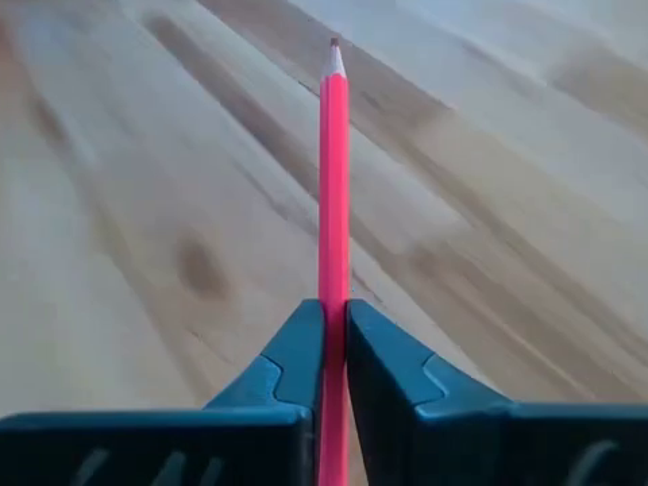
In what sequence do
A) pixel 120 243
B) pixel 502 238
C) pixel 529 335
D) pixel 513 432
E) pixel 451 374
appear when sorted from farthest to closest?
pixel 120 243 > pixel 502 238 > pixel 529 335 > pixel 451 374 > pixel 513 432

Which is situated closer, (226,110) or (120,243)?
(120,243)

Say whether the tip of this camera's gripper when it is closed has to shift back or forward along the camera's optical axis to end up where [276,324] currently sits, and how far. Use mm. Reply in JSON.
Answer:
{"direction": "forward", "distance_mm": 78}

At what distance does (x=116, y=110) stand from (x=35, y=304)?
0.136m

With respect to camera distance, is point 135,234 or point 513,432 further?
point 135,234

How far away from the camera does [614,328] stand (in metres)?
0.168

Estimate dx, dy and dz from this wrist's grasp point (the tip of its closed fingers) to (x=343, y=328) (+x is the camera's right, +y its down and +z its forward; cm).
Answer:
(0.1, 0.1, -1.1)

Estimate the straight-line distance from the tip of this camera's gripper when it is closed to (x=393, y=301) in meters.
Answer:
0.080

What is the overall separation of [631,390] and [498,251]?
6.6 cm

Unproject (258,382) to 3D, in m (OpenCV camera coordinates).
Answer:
(-0.010, 0.021, 0.064)

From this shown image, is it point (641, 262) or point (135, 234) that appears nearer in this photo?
point (641, 262)

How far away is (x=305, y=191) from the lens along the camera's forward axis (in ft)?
0.721

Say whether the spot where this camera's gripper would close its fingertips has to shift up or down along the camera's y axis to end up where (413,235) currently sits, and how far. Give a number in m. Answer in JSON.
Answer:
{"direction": "up", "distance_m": 0.022}

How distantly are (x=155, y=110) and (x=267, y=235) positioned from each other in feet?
0.422

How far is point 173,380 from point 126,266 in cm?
6.7

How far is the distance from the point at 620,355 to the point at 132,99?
29.4cm

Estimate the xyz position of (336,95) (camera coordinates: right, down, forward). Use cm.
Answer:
(0.3, -3.8, 11.3)

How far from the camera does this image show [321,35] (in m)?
0.280

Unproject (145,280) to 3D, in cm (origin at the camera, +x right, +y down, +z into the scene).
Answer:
(-8.7, 1.8, 20.8)

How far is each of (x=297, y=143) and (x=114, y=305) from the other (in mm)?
125

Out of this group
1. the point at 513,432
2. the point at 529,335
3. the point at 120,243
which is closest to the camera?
the point at 513,432

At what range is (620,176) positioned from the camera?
0.652 feet

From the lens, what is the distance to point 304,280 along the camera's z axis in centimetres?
19.6

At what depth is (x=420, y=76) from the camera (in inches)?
9.71

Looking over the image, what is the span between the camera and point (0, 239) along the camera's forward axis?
0.236 m

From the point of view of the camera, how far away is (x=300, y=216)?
0.213 meters

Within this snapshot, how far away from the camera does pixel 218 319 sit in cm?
19.2
